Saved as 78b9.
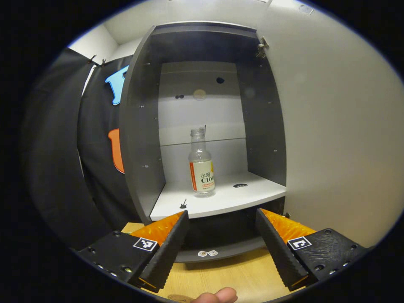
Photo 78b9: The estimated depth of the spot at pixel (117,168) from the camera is 561 mm.
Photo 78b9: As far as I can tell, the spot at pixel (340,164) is 177 mm from the camera.
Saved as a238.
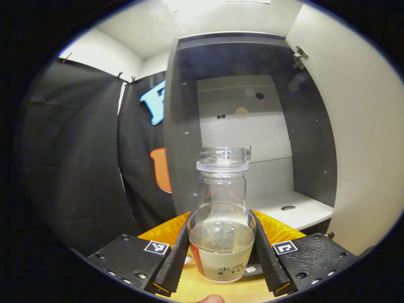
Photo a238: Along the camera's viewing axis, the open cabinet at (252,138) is 466 mm out.
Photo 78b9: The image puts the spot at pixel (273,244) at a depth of 71 mm.
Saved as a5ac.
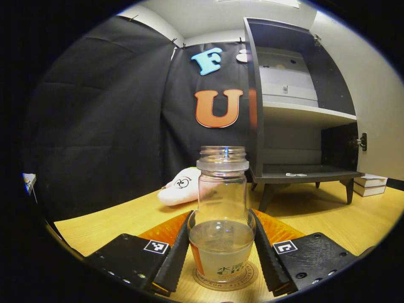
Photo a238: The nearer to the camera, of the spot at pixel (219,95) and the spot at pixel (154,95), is the spot at pixel (219,95).
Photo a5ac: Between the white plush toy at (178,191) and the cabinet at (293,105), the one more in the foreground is the cabinet.
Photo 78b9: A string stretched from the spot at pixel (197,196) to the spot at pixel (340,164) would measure 434 mm.
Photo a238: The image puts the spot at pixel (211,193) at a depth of 97 mm.
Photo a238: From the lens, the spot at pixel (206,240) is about 80 mm away.
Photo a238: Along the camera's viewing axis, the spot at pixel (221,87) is 510 mm out.
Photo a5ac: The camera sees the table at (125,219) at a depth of 302 mm.
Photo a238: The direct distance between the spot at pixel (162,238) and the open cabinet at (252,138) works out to 460 mm.
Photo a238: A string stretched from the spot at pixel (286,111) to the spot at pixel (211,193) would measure 499 mm.
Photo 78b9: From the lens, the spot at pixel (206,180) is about 415 mm away.
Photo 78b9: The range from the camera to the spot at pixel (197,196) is 432 mm.
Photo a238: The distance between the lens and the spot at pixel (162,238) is 83 mm.
